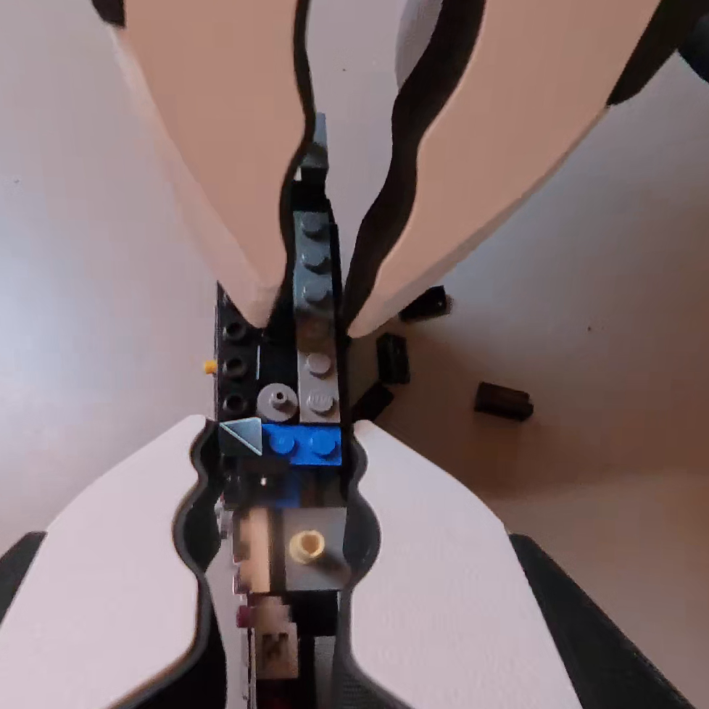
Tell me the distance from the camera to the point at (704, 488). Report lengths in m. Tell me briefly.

Estimated at 0.191 m.

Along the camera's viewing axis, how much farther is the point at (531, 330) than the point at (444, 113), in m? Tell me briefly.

Estimated 0.118 m.

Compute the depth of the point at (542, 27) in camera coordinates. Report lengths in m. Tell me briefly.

About 0.086 m.

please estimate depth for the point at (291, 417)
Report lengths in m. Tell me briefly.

The point at (291, 417) sits about 0.114 m away.

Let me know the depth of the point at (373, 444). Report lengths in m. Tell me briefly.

Around 0.115 m.

